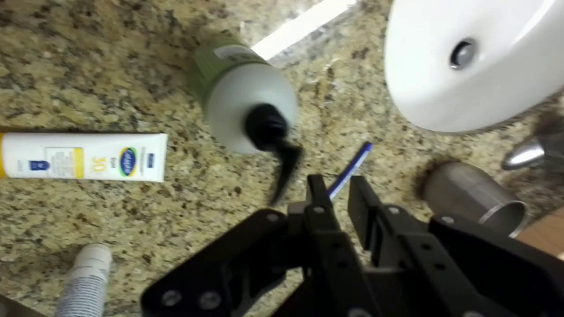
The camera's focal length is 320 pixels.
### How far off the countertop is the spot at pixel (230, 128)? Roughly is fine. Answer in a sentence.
Relative to the countertop, the height of the spot at pixel (230, 128) is 13 cm.

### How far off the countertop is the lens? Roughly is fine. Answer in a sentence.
The lens's height over the countertop is 33 cm.

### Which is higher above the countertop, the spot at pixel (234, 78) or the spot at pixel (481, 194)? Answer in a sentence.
Of the spot at pixel (234, 78) and the spot at pixel (481, 194), the spot at pixel (234, 78) is higher.

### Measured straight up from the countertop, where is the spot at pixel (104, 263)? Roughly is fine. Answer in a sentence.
The spot at pixel (104, 263) is 2 cm above the countertop.

